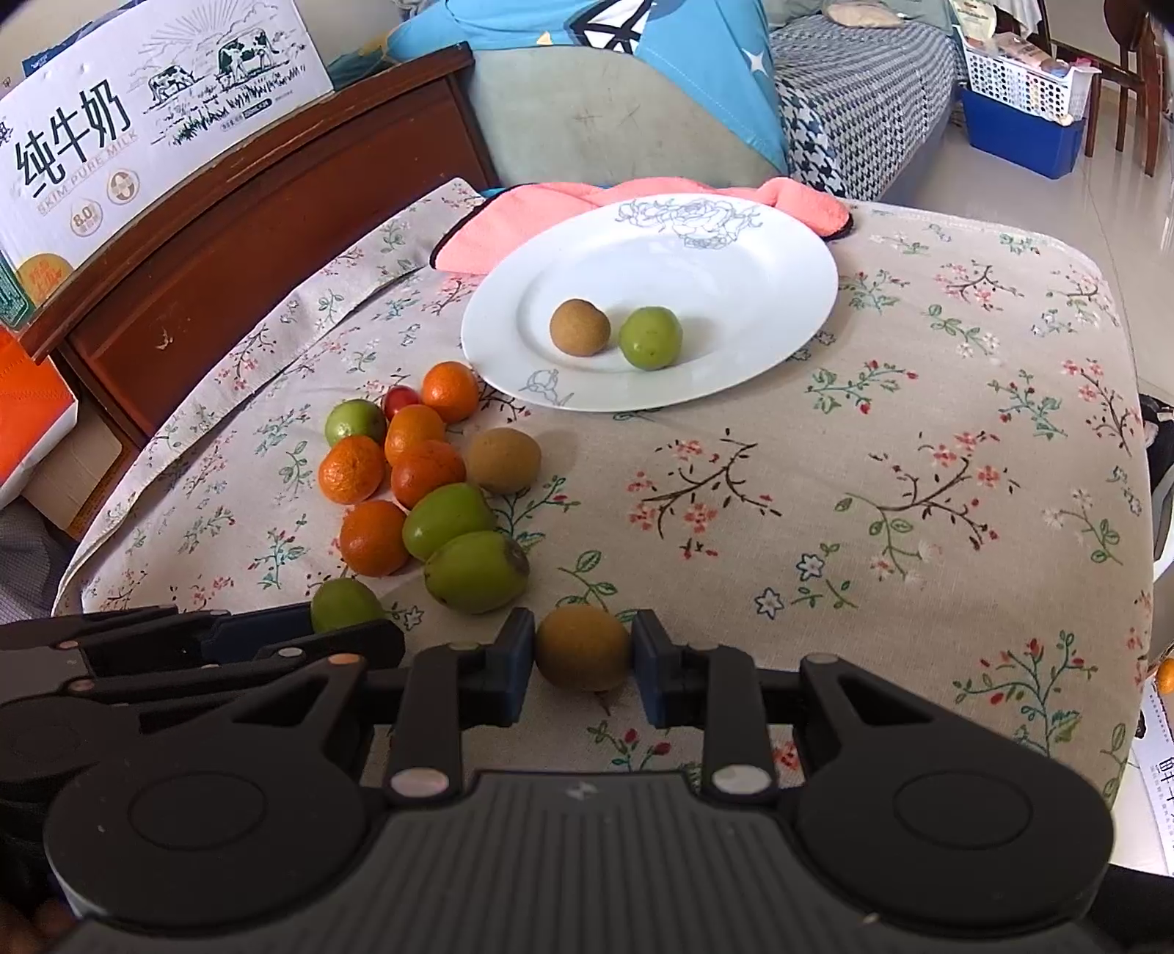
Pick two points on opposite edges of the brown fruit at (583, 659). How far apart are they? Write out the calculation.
True span ≈ 2.2 cm
Opposite edges: (583, 604), (583, 692)
Span in pixels = 692 - 604 = 88 px
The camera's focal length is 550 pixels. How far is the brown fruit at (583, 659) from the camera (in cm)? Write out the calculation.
Depth = focal length * true span / span in pixels = 550 * 2.2 / 88 = 13.8 cm
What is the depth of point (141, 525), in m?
0.32
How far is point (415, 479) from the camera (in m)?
0.21
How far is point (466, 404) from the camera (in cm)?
25.4
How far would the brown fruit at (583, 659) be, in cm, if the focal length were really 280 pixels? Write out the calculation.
Depth = focal length * true span / span in pixels = 280 * 2.2 / 88 = 7.0 cm
